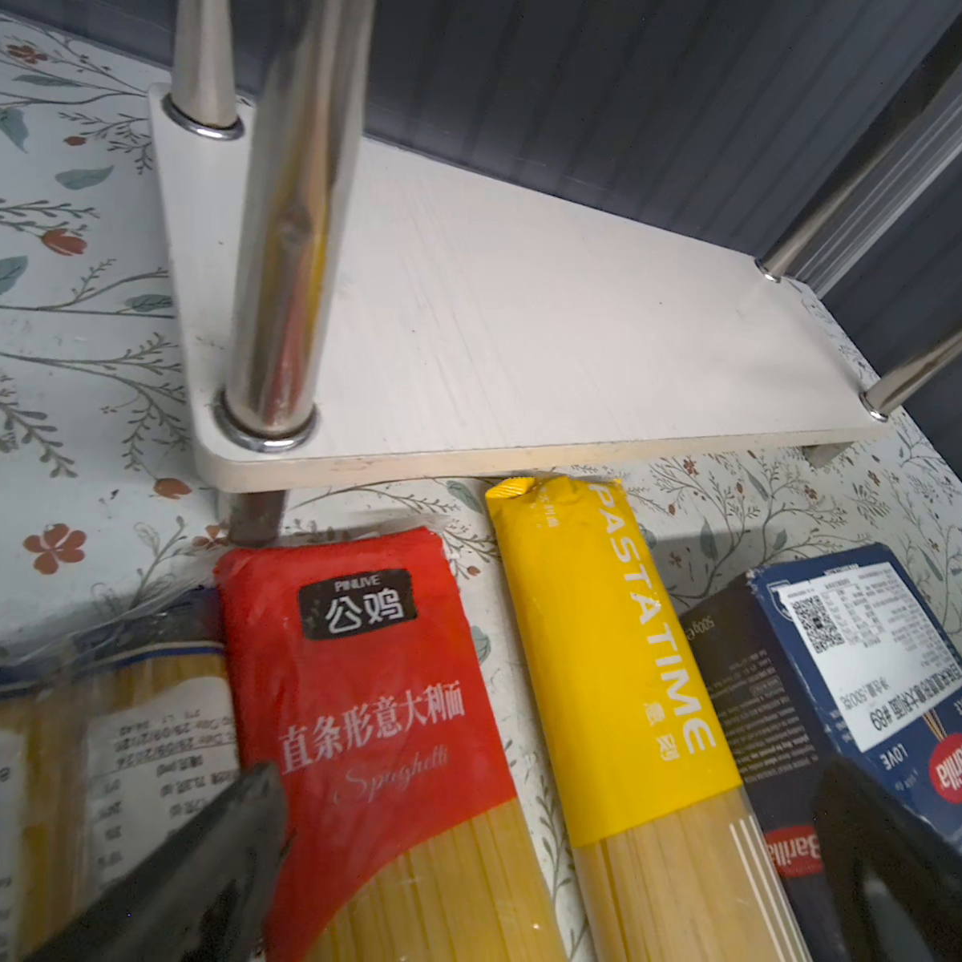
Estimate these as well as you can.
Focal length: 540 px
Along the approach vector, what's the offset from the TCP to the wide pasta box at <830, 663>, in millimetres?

Estimated 109 mm.

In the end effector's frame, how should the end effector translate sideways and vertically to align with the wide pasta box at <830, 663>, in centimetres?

Go 12.0 cm right and 7.9 cm down.

